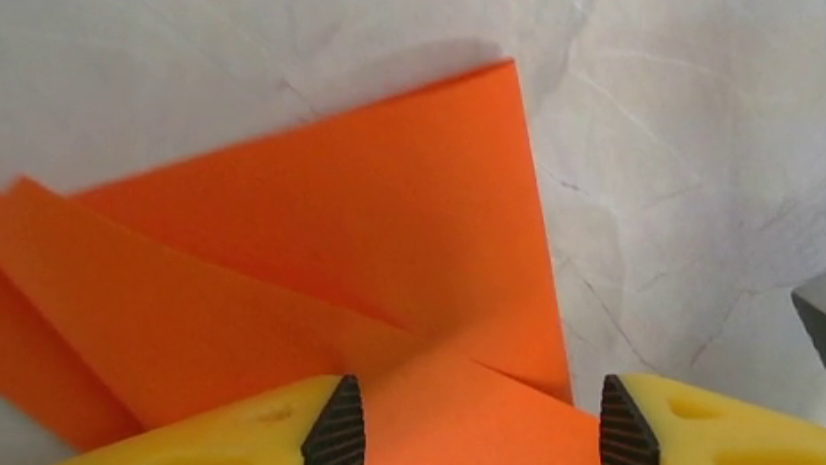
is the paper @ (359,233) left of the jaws Yes.
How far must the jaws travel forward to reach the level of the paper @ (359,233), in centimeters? 1.5 cm.
